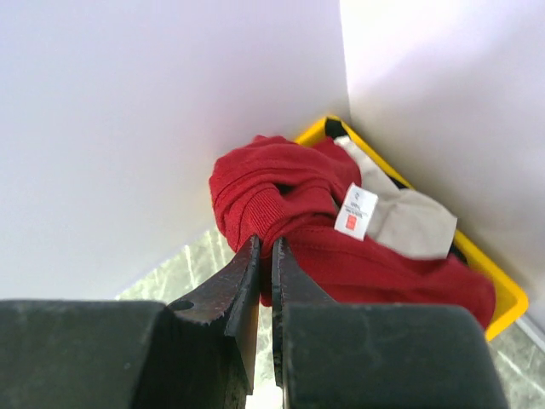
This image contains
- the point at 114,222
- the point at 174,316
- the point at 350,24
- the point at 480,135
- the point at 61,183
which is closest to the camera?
the point at 174,316

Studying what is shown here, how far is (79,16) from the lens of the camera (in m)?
0.252

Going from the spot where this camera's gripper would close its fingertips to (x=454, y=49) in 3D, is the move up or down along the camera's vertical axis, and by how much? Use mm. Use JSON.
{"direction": "up", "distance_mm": 144}

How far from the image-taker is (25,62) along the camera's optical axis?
0.839 feet

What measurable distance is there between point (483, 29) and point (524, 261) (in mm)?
270

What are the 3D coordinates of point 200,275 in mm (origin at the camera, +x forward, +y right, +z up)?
(557, -131, -121)

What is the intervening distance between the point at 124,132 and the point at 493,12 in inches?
13.27

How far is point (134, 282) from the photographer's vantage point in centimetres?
58.3

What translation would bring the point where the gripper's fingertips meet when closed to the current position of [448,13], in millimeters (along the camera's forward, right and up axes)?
(105, 135, 164)

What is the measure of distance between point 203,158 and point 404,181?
282mm

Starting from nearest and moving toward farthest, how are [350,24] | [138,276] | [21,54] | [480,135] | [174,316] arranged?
1. [174,316]
2. [21,54]
3. [480,135]
4. [350,24]
5. [138,276]

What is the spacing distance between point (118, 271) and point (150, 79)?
342 mm

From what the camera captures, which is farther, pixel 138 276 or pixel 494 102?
pixel 138 276

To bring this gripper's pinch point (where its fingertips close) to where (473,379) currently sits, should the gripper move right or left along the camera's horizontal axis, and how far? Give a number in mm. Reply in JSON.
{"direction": "right", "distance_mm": 22}

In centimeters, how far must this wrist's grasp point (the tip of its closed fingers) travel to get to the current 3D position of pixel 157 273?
48.7

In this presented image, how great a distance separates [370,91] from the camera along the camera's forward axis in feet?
1.462

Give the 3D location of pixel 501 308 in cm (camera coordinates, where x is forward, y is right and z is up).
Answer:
(39.0, 26.2, -12.5)

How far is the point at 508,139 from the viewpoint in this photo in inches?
11.16

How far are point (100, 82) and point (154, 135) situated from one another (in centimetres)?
8.7

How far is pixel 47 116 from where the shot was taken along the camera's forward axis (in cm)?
29.5

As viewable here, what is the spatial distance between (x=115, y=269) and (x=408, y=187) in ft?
1.516

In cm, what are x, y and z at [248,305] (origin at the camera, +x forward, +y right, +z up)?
(8.4, -0.8, -2.6)

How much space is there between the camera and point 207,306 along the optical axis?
7.4cm

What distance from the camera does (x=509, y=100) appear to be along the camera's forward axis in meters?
0.257

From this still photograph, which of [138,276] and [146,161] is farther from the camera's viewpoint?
[138,276]

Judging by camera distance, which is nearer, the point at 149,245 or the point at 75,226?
the point at 75,226

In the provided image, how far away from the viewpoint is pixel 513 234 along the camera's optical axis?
0.364 metres
